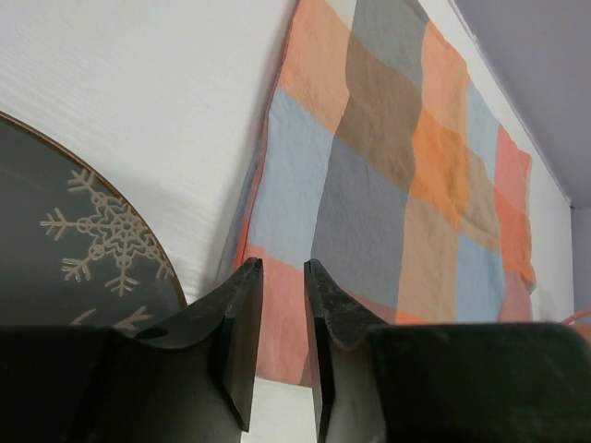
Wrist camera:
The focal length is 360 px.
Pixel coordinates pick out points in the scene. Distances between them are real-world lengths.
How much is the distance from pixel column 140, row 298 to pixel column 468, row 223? 355 millimetres.
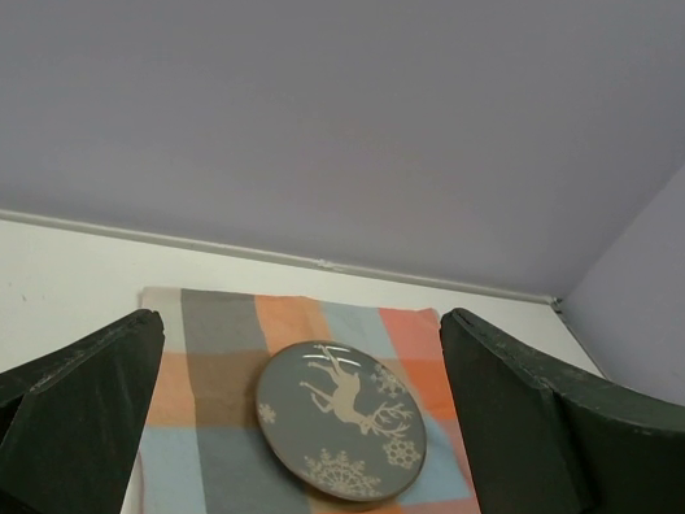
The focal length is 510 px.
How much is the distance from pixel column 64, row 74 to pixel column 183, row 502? 498 millimetres.
